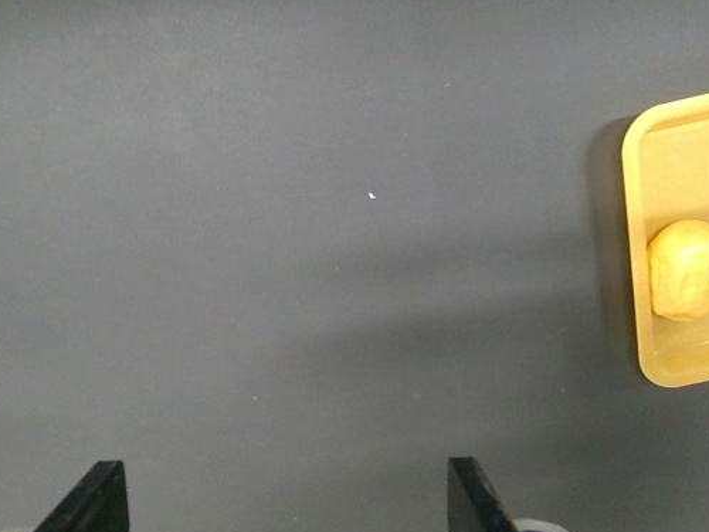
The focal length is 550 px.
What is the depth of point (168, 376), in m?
0.530
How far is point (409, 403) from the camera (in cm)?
54.4
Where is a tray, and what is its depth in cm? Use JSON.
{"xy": [695, 153], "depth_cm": 49.2}
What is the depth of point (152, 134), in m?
0.476
